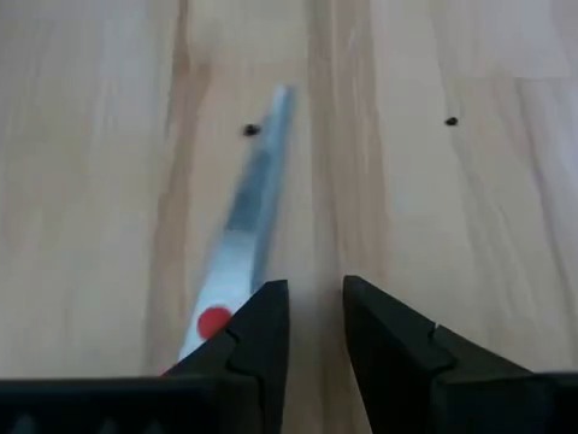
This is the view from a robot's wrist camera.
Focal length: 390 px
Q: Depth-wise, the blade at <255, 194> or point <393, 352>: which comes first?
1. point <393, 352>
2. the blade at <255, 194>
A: 1
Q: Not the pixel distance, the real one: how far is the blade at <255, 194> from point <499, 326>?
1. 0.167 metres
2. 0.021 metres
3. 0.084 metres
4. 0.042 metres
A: 3
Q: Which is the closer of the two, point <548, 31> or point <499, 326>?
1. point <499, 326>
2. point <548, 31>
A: 1
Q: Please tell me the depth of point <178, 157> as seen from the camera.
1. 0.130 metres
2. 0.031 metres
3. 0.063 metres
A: 1
